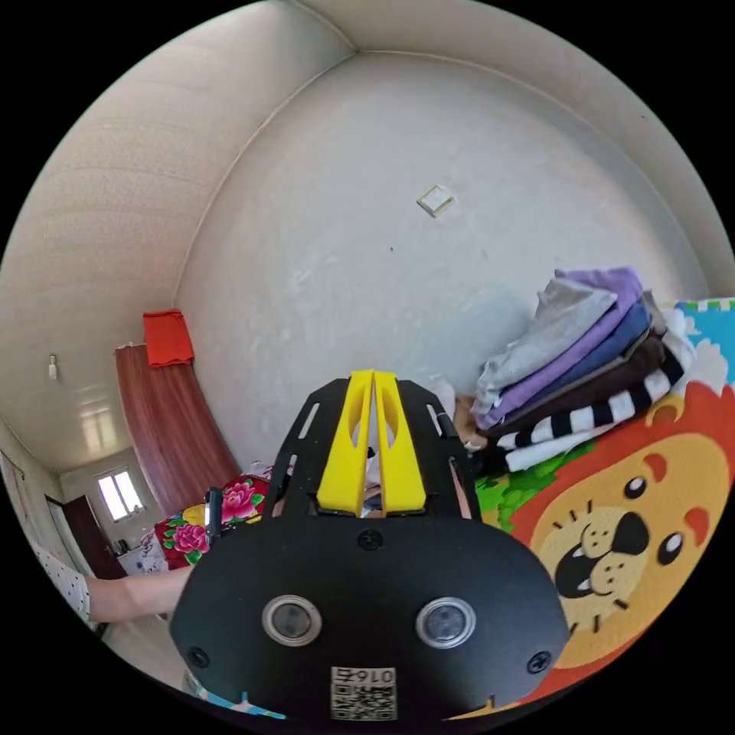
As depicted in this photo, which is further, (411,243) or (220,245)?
(220,245)

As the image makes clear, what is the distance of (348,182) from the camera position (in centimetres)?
63.8

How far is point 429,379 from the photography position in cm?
64.5

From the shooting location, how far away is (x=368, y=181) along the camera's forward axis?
607 mm

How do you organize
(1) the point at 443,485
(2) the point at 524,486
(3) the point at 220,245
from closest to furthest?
1. (1) the point at 443,485
2. (2) the point at 524,486
3. (3) the point at 220,245

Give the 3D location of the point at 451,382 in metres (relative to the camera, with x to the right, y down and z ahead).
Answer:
(0.240, 0.028, 0.616)

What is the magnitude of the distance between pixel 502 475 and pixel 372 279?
25.33 inches

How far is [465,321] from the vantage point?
0.571 m

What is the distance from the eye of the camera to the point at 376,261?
65.3cm

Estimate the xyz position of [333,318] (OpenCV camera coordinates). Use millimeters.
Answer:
(-136, -195, 756)

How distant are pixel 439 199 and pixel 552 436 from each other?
0.700 meters

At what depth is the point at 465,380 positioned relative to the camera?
0.597 meters

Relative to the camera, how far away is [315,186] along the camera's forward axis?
0.699m

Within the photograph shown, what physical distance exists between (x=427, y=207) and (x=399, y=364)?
1.699ft

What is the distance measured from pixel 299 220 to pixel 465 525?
104.2cm

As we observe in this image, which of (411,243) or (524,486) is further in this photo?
(411,243)

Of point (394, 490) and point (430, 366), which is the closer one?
point (394, 490)

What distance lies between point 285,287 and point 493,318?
798 mm

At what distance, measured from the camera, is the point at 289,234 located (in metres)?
0.786

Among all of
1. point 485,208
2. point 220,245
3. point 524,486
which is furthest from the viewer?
point 220,245

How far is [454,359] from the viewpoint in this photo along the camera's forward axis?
60.2cm

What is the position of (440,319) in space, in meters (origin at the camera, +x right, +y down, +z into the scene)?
(0.205, -0.156, 0.602)

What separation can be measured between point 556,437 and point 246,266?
1312 millimetres
